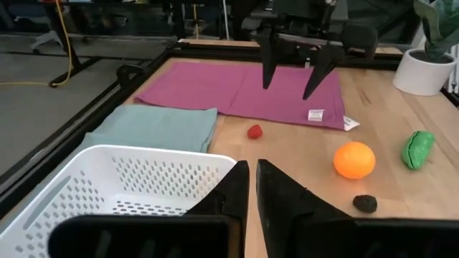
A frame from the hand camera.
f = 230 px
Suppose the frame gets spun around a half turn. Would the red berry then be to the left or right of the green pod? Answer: Right
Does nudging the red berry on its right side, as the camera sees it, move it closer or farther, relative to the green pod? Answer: Farther
